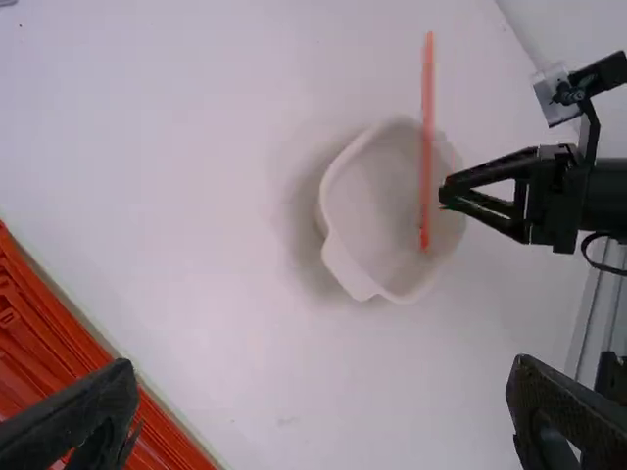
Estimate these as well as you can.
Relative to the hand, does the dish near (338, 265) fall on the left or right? right
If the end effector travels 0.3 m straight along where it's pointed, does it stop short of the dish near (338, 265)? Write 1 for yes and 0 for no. 0
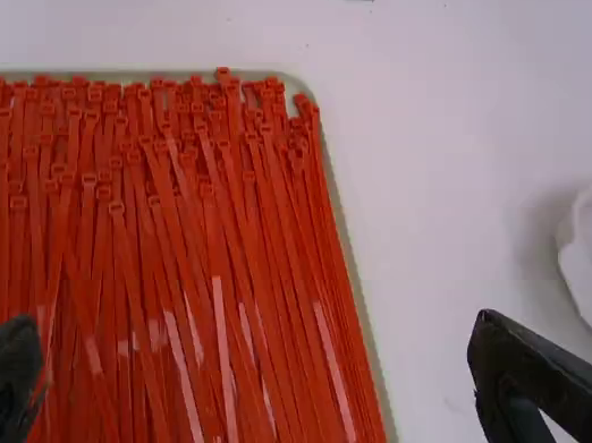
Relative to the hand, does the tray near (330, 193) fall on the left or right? right
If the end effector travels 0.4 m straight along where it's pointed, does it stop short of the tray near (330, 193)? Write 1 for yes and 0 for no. 0
